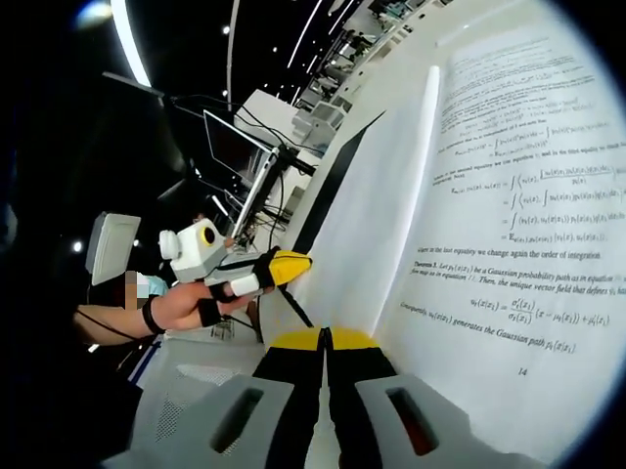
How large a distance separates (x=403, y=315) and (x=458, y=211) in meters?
0.055

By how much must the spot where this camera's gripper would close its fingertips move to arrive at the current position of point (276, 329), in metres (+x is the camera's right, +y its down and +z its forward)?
(-0.066, 0.064, 0.136)

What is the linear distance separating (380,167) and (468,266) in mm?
153

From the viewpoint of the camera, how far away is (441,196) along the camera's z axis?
0.094 metres

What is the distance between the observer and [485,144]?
0.073 meters

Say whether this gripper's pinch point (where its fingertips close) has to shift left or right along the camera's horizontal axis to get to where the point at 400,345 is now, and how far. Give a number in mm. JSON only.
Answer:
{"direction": "right", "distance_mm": 31}

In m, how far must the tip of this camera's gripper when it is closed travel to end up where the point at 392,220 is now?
0.086

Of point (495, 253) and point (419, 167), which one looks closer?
point (495, 253)

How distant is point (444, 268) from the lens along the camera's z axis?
0.076 m

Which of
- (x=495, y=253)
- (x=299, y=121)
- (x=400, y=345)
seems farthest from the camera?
(x=299, y=121)

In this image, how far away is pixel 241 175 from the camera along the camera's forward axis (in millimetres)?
761

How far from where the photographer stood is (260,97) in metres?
3.852

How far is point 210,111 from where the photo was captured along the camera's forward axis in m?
0.424

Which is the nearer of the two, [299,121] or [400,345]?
[400,345]

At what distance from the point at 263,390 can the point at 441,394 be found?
0.201 feet

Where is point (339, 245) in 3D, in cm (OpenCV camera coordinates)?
(1.8, 0.6, 19.7)

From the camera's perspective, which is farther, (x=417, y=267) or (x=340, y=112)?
(x=340, y=112)

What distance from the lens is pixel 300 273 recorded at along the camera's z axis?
0.264 meters

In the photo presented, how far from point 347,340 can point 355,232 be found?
0.105 m

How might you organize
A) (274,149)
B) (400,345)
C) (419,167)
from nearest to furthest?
1. (400,345)
2. (419,167)
3. (274,149)

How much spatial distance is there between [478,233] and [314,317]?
0.147 metres

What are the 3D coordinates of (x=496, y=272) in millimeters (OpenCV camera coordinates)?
(62, 12, 53)

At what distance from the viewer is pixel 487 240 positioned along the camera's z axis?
60 millimetres

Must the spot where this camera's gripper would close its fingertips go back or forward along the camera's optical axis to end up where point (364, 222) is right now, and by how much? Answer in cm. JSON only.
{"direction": "forward", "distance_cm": 4.7}

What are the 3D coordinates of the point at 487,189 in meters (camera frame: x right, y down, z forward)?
(0.073, -0.022, 0.067)

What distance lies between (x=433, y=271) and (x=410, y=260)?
19 millimetres

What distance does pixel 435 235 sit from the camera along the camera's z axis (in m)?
0.088
